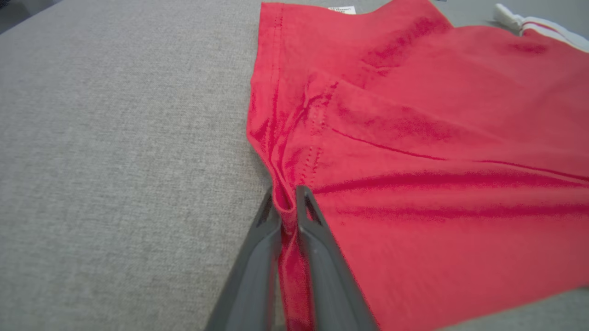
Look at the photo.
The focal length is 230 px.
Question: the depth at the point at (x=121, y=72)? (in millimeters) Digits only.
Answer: 148

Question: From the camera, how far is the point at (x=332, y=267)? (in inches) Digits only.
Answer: 2.5

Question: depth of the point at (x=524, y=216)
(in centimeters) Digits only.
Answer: 10.8

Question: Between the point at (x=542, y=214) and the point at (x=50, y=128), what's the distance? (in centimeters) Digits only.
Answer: 27.0

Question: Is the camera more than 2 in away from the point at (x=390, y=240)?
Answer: yes

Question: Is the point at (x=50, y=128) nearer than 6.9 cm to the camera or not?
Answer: no

